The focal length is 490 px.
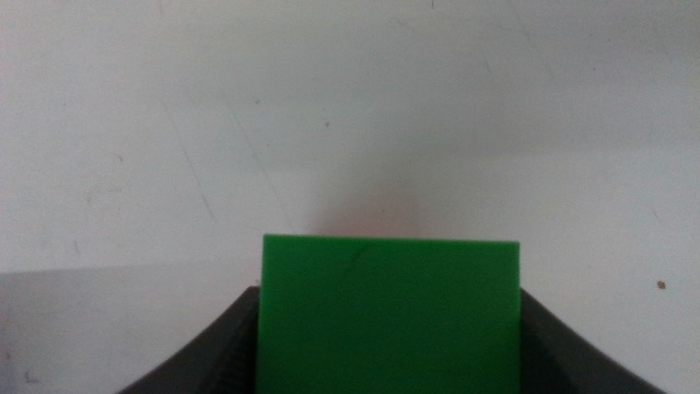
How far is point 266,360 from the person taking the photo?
0.098 meters

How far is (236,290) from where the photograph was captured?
185 millimetres

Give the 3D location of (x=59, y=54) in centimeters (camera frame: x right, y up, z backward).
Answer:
(-11.2, 5.8, -19.7)

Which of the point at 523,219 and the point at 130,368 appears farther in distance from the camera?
the point at 523,219

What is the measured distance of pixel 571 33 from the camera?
0.216 meters

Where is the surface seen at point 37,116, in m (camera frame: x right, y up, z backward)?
(-0.117, 0.032, -0.191)

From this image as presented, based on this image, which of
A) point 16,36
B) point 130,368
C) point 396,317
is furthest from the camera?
point 16,36

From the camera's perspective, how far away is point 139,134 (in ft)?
0.634

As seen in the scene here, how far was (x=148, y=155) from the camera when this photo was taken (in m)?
0.192

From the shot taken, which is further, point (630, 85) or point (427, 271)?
point (630, 85)

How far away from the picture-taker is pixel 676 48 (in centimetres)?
21.9

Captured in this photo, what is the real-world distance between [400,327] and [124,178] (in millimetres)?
137

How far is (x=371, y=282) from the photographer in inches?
3.81

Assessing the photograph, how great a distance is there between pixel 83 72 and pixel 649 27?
0.791 feet

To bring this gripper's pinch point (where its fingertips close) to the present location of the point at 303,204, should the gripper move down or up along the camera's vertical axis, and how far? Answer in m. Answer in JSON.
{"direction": "up", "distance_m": 0.030}

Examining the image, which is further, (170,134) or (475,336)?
(170,134)

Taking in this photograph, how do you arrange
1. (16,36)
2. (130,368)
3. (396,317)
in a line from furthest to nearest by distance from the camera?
(16,36), (130,368), (396,317)

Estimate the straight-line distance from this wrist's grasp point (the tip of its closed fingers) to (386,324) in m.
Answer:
0.024

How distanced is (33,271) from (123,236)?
0.033m

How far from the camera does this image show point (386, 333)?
96 mm

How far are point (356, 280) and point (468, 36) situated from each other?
0.500 ft

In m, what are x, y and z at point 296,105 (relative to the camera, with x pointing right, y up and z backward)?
(-0.019, 0.038, -0.201)

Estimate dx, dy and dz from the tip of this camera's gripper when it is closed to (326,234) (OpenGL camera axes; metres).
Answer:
(-0.014, 0.018, -0.073)

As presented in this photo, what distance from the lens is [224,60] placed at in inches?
7.96

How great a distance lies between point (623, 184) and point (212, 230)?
0.167m

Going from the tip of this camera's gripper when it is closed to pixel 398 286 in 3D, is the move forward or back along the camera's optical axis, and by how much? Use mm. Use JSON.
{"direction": "back", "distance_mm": 22}

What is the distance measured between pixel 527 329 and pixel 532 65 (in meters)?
0.148
